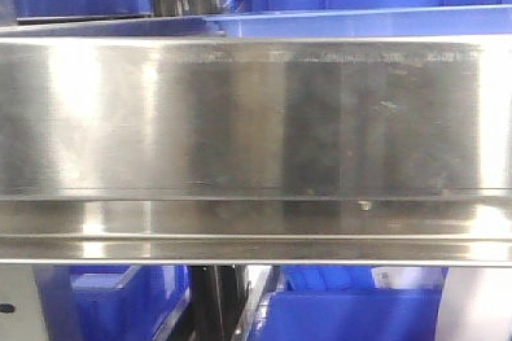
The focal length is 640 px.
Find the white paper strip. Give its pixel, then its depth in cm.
(480, 307), 84.2 cm
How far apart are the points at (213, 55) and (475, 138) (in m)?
0.113
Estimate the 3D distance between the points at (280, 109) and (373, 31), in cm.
25.6
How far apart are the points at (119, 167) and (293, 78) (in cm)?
8.5
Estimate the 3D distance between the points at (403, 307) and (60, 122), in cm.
66.9
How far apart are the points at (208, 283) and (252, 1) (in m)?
0.661
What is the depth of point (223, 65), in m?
0.262
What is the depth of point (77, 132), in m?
0.272
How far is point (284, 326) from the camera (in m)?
0.900
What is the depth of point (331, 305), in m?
0.893
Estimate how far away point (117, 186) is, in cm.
27.7
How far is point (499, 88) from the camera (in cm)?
25.9
